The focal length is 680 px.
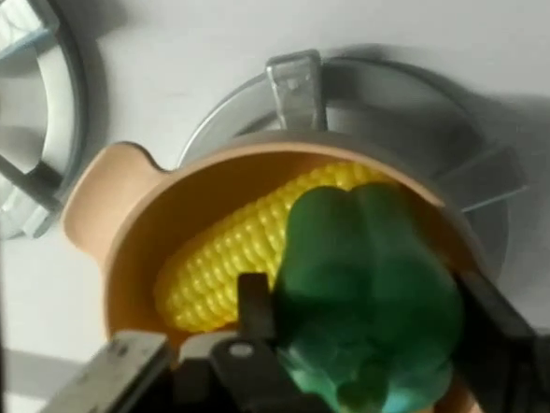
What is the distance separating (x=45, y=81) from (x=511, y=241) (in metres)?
0.189

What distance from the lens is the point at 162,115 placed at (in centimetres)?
27.2

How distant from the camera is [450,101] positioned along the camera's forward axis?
0.804 ft

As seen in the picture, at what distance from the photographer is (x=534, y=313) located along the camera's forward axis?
27.5 cm

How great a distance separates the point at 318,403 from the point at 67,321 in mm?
234

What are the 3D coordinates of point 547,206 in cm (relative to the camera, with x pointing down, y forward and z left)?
(0.0, 26.0, -10.1)

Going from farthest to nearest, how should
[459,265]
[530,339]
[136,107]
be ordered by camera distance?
[136,107] > [459,265] > [530,339]

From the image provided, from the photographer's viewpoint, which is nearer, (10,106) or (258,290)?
(258,290)

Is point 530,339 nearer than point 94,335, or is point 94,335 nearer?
point 530,339

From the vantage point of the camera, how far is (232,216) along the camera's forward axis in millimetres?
227

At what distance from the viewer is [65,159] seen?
274 millimetres

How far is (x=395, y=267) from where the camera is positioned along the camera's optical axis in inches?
6.04

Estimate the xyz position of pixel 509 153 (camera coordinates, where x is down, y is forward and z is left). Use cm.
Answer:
(-1.7, 23.4, -7.8)

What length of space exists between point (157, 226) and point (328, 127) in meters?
0.076

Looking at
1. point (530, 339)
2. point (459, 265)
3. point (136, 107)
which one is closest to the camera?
point (530, 339)

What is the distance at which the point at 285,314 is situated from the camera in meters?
0.151

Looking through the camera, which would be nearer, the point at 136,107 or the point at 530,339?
the point at 530,339

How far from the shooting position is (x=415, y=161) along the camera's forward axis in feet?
0.827

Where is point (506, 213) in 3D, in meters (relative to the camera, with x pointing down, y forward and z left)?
(0.003, 0.256, -0.085)

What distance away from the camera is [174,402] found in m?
0.116

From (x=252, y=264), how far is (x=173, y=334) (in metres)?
0.042

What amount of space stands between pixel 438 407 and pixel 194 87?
0.479 feet

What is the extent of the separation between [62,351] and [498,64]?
225 mm
